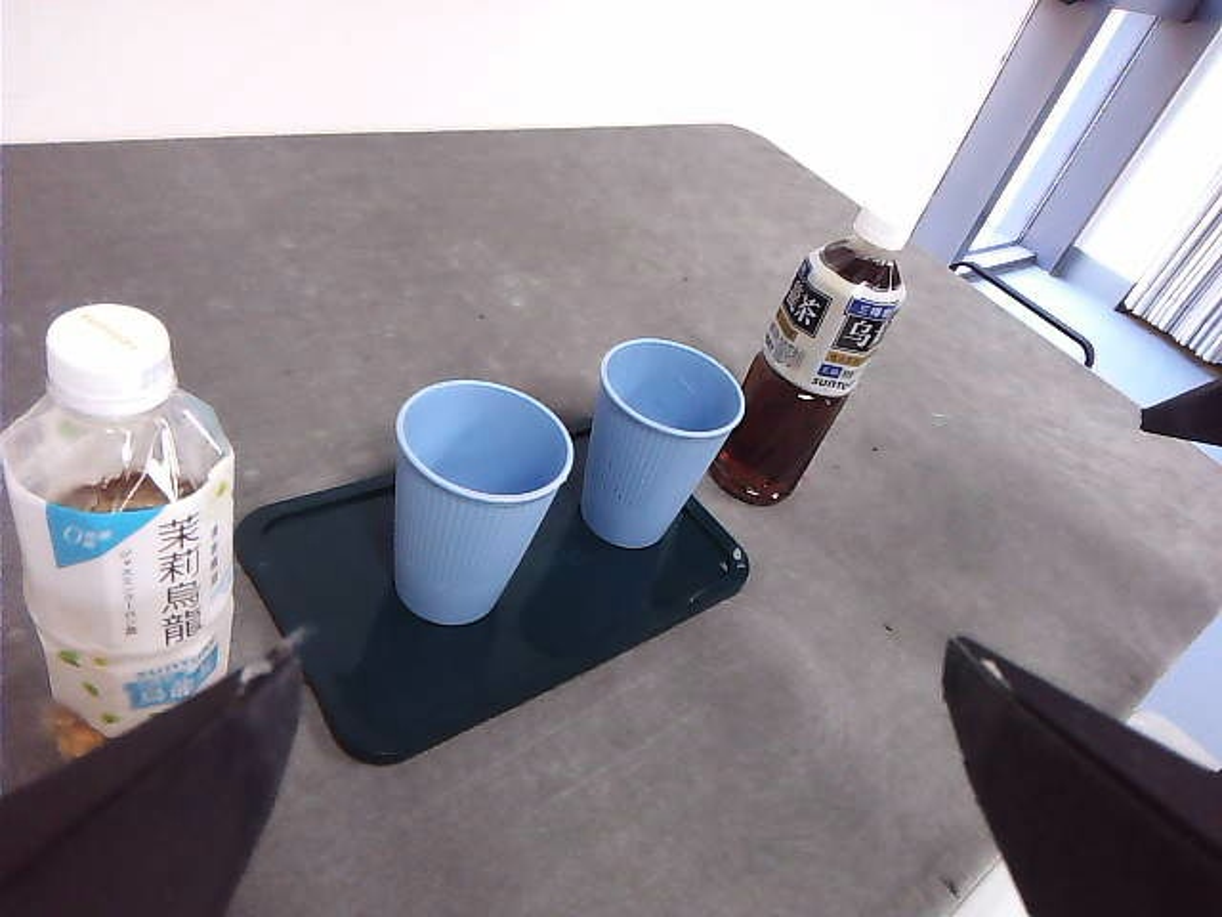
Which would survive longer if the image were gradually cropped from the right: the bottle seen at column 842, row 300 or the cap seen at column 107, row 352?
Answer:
The cap.
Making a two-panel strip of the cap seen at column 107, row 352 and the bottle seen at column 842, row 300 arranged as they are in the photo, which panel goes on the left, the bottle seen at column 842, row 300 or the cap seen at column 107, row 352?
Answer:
The cap.
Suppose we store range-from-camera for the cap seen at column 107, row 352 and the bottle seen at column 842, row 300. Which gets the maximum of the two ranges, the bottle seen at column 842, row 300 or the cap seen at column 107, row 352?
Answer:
The bottle.
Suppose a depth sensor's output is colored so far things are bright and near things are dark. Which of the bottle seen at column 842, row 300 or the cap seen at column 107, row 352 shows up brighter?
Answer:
The bottle.
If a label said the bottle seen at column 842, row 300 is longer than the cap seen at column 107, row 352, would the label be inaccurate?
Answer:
No.
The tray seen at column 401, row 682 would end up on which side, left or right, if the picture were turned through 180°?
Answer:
Right.
